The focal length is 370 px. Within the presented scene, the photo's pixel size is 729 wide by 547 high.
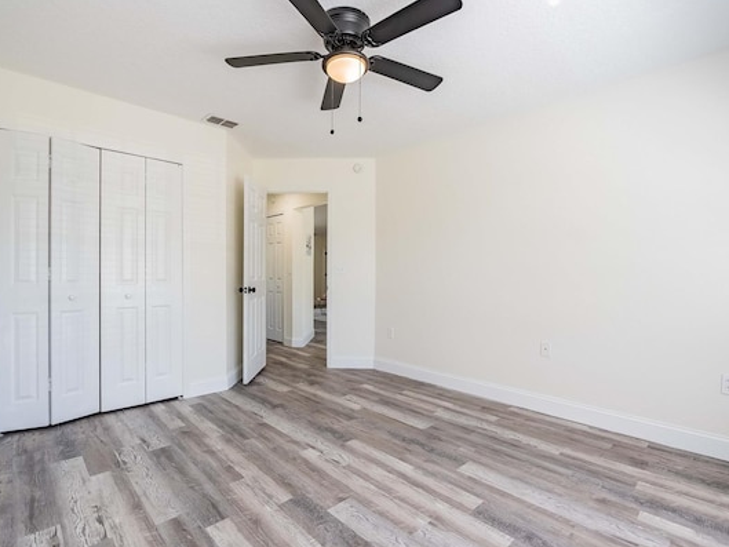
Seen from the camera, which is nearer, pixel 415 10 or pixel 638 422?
pixel 415 10

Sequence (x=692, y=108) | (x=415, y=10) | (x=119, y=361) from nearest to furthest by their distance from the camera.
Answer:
(x=415, y=10), (x=692, y=108), (x=119, y=361)

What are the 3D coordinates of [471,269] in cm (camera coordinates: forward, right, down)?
(357, 101, -4)

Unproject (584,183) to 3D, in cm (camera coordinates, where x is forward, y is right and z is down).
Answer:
(290, 167, -68)

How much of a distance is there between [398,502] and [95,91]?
3.44 metres

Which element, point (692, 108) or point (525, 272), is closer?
point (692, 108)

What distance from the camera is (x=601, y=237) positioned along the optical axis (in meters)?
2.82

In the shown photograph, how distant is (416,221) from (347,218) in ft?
2.81

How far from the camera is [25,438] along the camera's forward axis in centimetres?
242

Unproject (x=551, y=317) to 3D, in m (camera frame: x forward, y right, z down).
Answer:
(3.07, 1.51, 0.36)

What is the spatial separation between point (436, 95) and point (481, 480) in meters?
2.60

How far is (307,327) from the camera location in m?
5.95

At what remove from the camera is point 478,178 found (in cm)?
352

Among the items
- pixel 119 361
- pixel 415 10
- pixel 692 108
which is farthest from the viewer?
pixel 119 361

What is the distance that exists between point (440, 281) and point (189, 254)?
2403 mm

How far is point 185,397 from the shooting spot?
10.6 feet

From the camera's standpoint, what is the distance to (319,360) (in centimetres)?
475

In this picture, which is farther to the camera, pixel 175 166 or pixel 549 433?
pixel 175 166

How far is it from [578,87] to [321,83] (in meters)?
1.85

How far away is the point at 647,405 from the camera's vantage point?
2618mm

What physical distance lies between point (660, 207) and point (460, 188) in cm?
156

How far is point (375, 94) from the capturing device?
2796 mm

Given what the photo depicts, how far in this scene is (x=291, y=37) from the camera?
2.15 m
